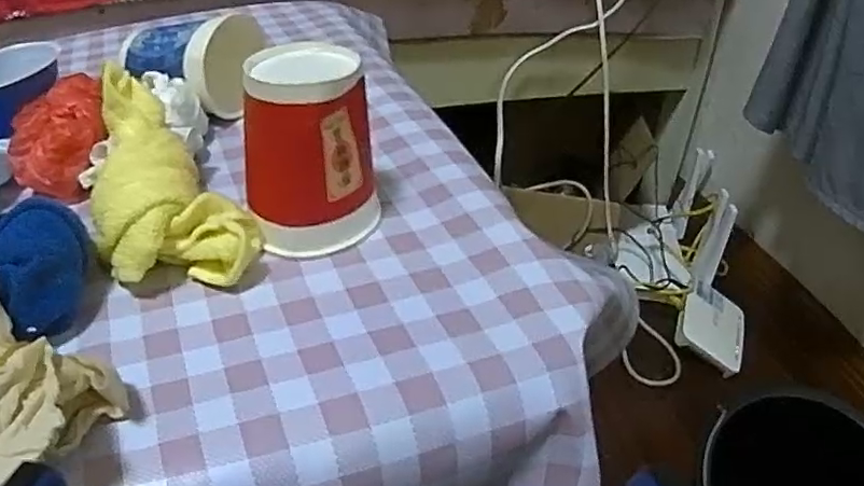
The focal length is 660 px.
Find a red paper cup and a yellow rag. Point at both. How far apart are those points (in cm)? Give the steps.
Red paper cup: pixel (309, 160), depth ≈ 28.1 cm
Yellow rag: pixel (156, 197), depth ≈ 27.5 cm
Offset across the image ≈ 6.8 cm
Depth offset = 28.1 - 27.5 = 0.6 cm
Total distance = √(offset across the image² + depth offset²) = √(6.8² + 0.6²) = 6.8 cm
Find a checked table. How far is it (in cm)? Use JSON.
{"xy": [318, 407], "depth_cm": 23.5}
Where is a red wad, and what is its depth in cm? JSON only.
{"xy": [59, 133], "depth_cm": 33.9}
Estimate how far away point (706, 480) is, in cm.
42.6
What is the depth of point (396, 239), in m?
0.315
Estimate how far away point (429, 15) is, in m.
0.743
